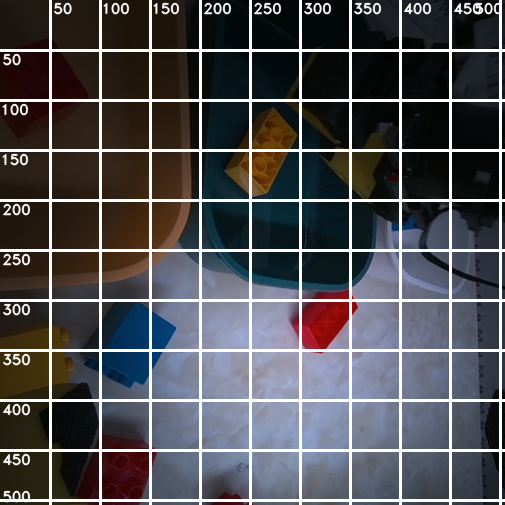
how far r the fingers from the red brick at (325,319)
10.6 inches

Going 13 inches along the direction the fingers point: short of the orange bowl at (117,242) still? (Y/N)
N

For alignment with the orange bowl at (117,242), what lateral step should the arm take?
Left: 4.1 inches

